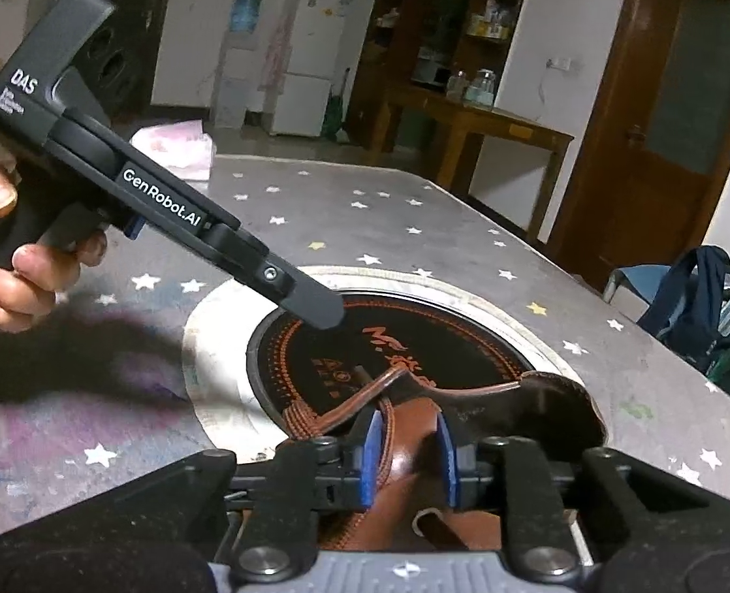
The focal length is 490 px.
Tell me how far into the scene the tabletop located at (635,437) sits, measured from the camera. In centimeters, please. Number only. 32.1
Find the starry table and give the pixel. (472,215)
